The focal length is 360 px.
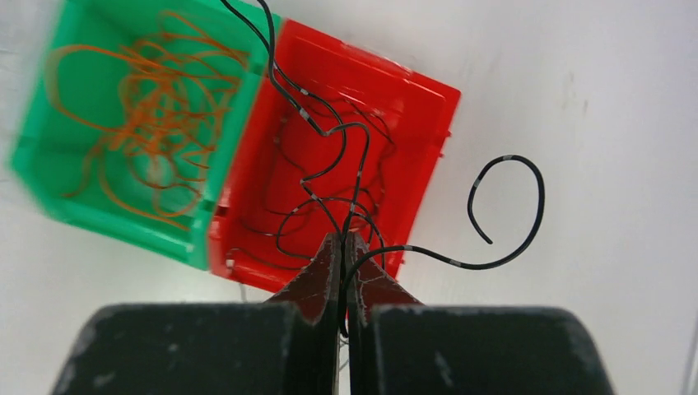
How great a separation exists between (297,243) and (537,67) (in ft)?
0.837

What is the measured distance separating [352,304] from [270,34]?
7.45 inches

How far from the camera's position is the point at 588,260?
321 mm

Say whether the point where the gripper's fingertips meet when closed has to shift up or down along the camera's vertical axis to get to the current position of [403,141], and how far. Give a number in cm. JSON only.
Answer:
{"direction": "up", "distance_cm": 6.2}

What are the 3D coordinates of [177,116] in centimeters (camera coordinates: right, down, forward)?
(-13.4, -6.5, 27.8)

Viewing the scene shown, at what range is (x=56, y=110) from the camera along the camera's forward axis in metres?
0.213

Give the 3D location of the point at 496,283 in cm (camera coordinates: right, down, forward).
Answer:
(13.3, 7.5, 31.5)

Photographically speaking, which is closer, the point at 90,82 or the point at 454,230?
the point at 90,82

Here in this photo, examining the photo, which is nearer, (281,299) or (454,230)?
(281,299)

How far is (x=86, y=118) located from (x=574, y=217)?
0.395m

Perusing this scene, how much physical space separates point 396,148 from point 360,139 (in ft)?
0.101

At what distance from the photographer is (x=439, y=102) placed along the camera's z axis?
227 millimetres

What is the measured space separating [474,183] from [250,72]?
203 millimetres

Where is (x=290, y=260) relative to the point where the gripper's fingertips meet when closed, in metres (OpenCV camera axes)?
(-0.045, 0.034, 0.140)

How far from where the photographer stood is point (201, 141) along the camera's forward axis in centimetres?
28.3

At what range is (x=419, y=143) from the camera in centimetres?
24.5

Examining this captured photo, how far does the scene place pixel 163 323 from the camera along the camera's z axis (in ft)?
0.108

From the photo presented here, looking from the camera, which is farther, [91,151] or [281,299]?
[91,151]

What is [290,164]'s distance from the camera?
292mm

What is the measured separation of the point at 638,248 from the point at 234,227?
0.354m

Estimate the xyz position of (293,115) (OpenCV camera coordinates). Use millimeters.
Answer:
(-44, -67, 288)

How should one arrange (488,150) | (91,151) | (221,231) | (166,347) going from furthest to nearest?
1. (488,150)
2. (91,151)
3. (221,231)
4. (166,347)

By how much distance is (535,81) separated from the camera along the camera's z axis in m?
0.307

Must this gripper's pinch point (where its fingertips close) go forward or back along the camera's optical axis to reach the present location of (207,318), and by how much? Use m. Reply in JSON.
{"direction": "back", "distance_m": 0.116}

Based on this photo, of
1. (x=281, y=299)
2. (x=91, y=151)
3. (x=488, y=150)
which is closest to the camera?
(x=281, y=299)

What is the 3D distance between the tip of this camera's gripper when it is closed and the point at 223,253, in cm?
11.9

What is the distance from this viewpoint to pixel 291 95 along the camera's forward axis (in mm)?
264
